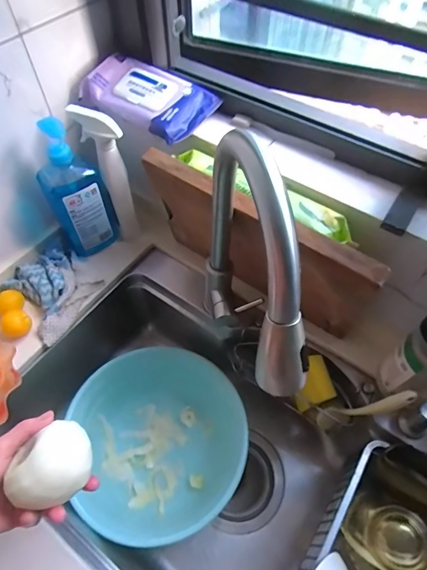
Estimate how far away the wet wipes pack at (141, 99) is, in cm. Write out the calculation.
Endpoints: (90, 71), (202, 122)
Actual size ≈ 20.1 cm
Size in the image = √((202 - 90)² + (122 - 71)²) = 123 px
Focal length ≈ 370 px
Distance = focal length · actual size / size in the image = 370 · 20.1 / 123 = 60.5 cm
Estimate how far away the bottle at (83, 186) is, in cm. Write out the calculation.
Endpoints: (38, 120), (103, 249)
Actual size ≈ 25.4 cm
Size in the image = √((103 - 38)² + (249 - 120)²) = 144 px
Distance = focal length · actual size / size in the image = 370 · 25.4 / 144 = 65.3 cm
